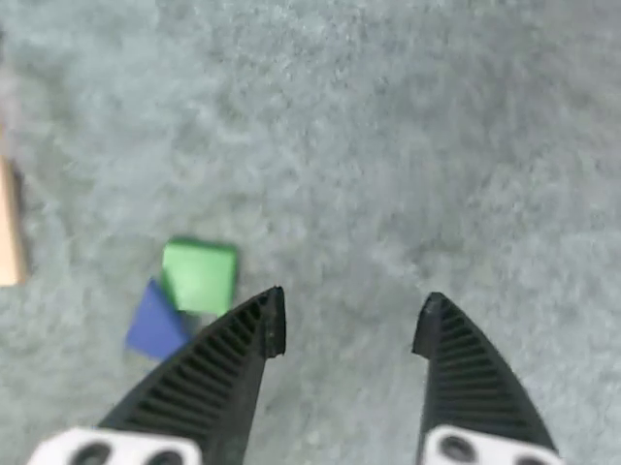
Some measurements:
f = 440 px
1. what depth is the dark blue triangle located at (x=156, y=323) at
232 millimetres
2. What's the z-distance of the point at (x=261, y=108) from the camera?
217 millimetres
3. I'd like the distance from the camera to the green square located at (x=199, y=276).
229 millimetres
